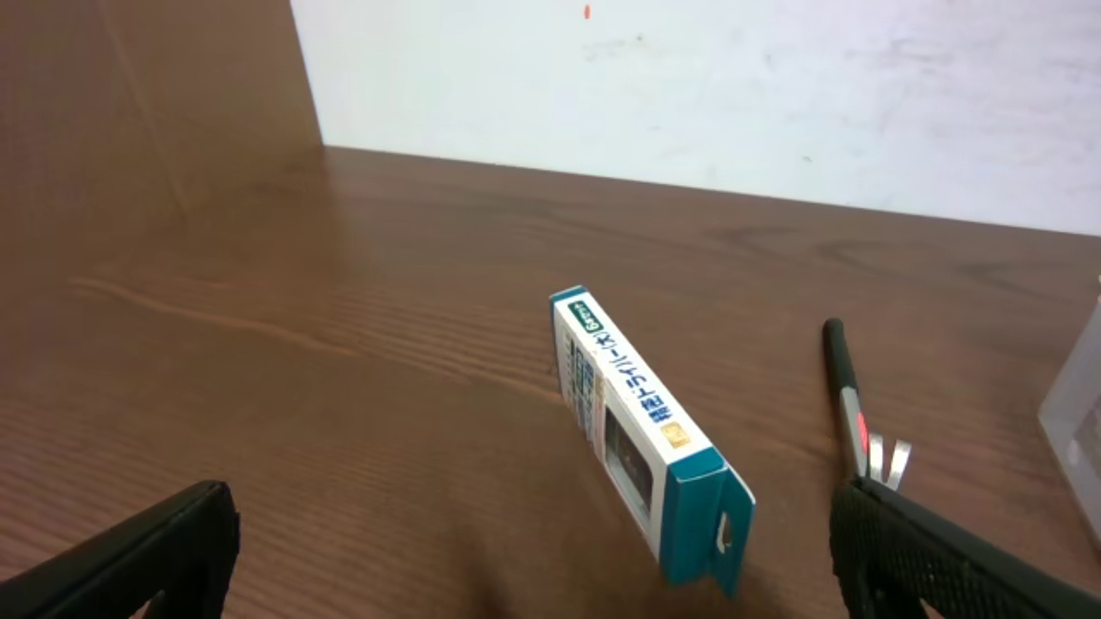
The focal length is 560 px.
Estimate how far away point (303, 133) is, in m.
0.694
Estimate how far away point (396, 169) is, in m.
0.658
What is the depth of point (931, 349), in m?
0.380
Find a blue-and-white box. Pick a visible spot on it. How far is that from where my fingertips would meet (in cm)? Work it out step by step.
Where the fingertips would meet: at (548, 507), depth ≈ 9.5 cm
Blue-and-white box: at (645, 432), depth ≈ 22.3 cm
Forward = object depth - fingertip depth = 22.3 - 9.5 = 12.8 cm
Right of the fingertips ≈ 3.8 cm
Down from the fingertips ≈ 1.5 cm
Distance = sqrt(forward^2 + right^2 + down^2) = sqrt(12.8^2 + 3.8^2 + 1.5^2) = 13.4 cm
